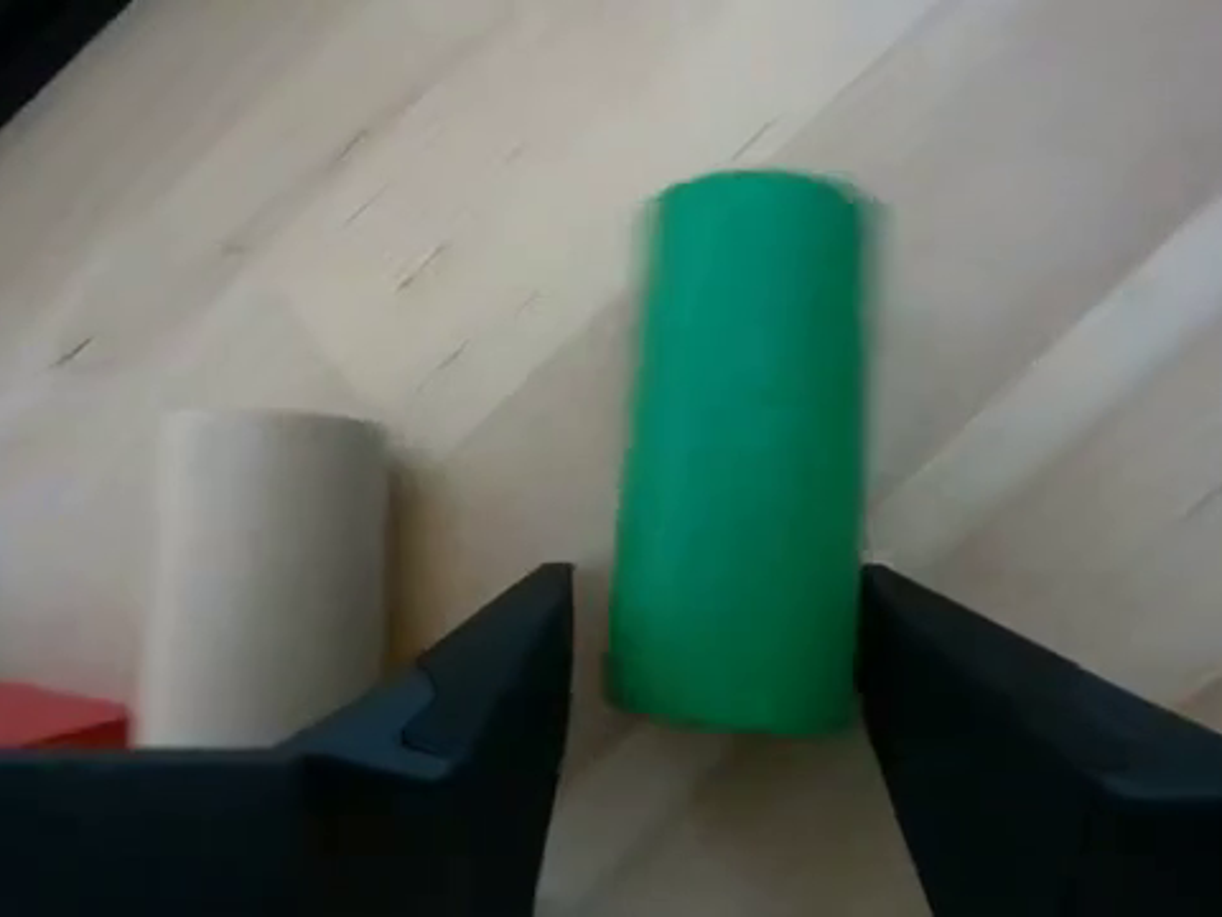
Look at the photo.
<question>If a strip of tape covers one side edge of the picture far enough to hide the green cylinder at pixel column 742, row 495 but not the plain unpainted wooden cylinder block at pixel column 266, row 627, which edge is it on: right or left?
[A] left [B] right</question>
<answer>B</answer>
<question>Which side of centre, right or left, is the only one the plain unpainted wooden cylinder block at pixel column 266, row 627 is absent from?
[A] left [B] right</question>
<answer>B</answer>
